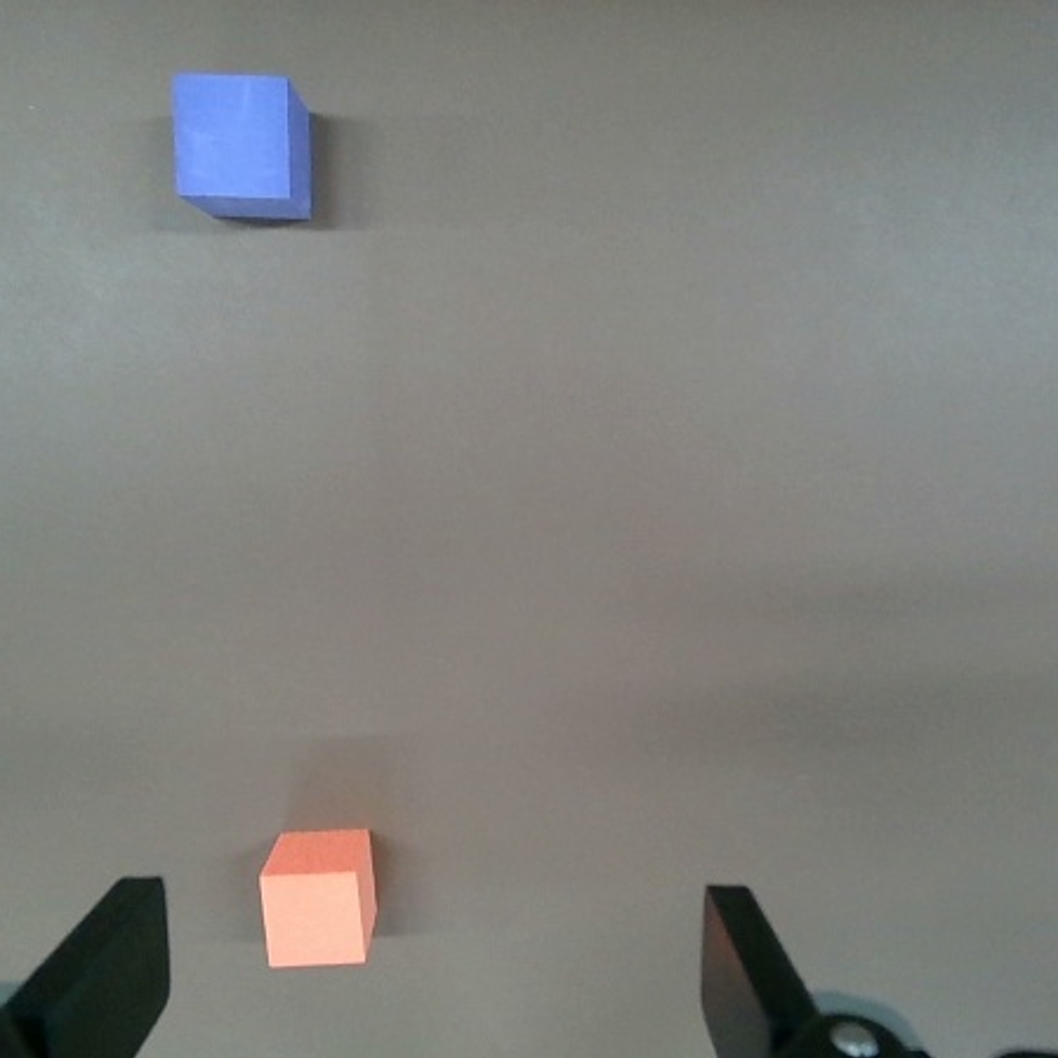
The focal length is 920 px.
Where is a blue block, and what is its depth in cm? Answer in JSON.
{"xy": [239, 123], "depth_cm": 47.3}
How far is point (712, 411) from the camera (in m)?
0.57
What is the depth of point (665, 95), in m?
0.53
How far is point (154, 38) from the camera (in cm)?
51.8
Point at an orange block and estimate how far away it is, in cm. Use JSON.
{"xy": [316, 877], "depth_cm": 55.8}
